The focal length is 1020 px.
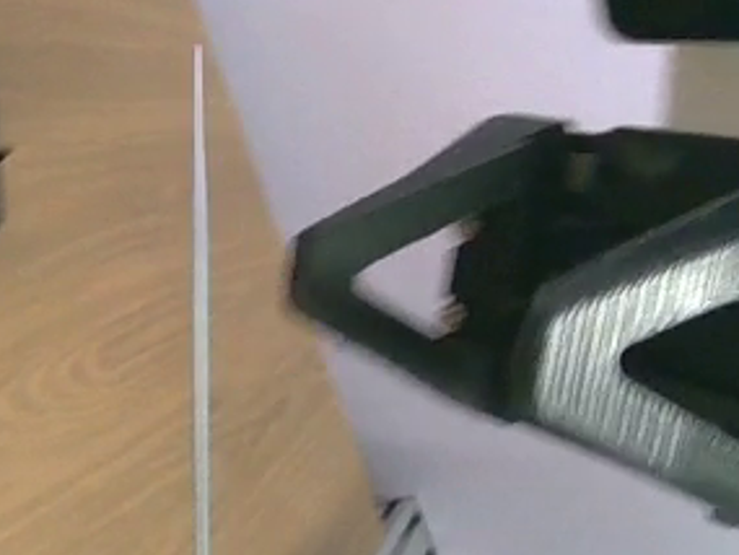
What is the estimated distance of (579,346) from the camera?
0.141 meters

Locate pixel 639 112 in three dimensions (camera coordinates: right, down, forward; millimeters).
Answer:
(165, -102, 669)

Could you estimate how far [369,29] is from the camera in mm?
699

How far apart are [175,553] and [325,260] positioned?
318mm

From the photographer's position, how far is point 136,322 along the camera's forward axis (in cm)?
48.3

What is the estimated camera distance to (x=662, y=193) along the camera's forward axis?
0.208m

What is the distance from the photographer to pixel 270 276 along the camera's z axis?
655mm

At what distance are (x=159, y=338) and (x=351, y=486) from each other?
22.8cm

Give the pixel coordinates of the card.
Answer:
(198, 333)

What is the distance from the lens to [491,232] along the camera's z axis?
218 mm

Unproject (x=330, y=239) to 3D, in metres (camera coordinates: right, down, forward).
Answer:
(-0.007, -0.006, 0.177)

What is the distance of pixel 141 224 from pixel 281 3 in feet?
0.845

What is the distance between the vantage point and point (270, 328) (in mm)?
631

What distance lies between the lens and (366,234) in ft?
0.598

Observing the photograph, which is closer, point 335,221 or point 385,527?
point 335,221

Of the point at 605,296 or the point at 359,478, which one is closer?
the point at 605,296

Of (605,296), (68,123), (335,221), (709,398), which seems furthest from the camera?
(68,123)

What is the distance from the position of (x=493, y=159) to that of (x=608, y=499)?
1.853 feet
